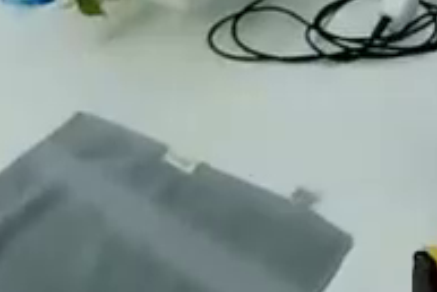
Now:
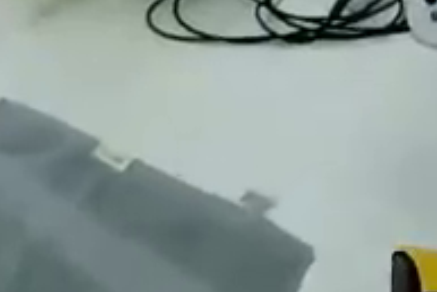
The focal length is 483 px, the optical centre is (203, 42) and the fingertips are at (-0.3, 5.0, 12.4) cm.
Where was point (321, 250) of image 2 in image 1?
[358, 238]
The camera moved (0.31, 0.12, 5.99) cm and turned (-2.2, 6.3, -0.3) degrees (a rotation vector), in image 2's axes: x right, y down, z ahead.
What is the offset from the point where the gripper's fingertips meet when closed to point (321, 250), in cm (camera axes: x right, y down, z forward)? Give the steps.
Same point in image 1: (358, 238)
Lens distortion: too large to triangulate
Depth by eye ≈ 28.4 cm
Right of the camera ≈ 7.6 cm
Down from the camera ≈ 13.4 cm
Offset = (right, down, depth) - fingertips = (7.6, 13.4, 28.4) - (-0.3, 5.0, 12.4) = (7.9, 8.4, 16.0) cm
Between the fingers? no
